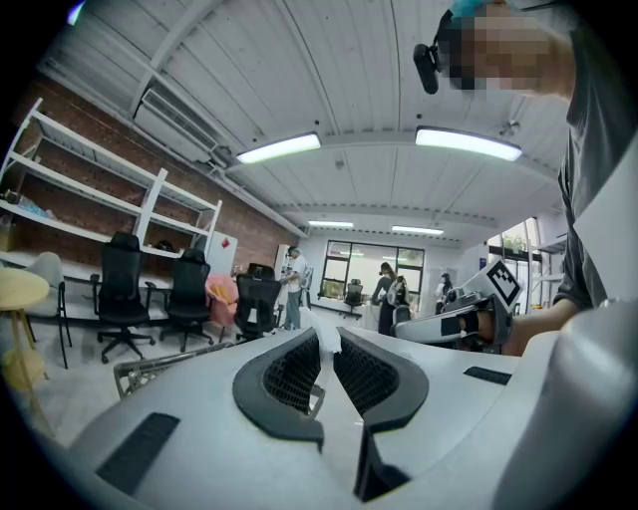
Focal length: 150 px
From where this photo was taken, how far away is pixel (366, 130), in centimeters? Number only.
148.3
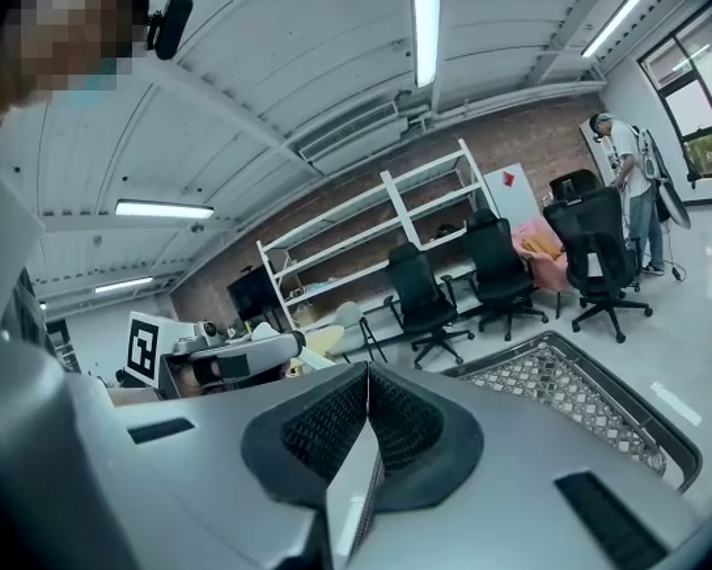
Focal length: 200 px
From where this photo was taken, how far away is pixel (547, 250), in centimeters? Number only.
142.4
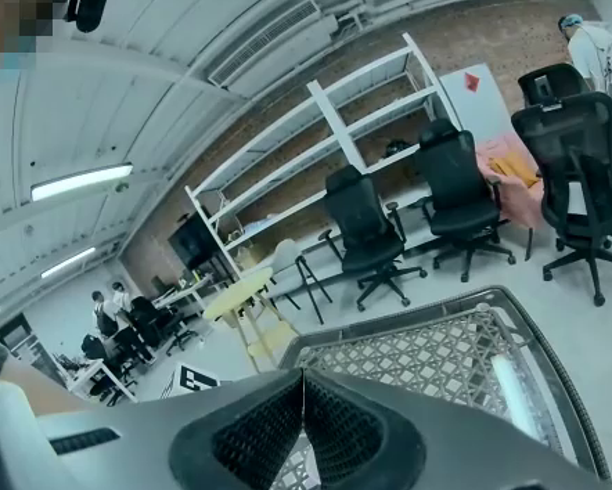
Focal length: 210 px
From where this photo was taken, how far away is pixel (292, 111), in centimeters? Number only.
185.4
